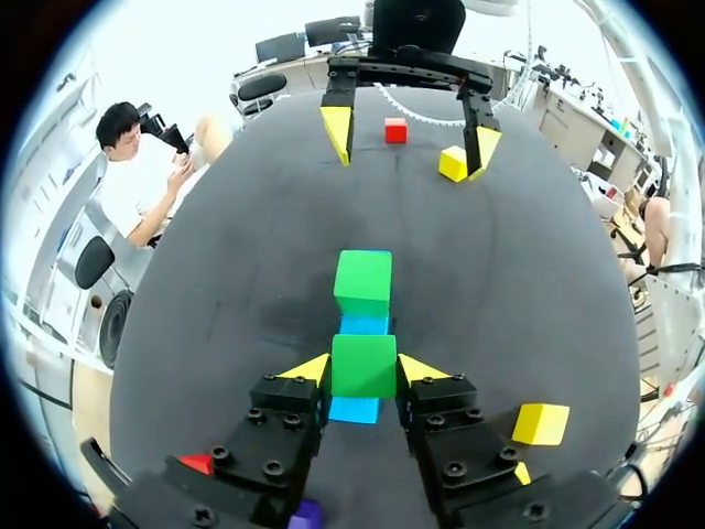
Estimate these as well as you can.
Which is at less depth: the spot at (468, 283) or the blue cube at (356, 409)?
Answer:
the blue cube at (356, 409)
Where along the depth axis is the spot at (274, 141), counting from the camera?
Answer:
approx. 0.349 m
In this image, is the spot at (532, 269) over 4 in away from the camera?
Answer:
yes
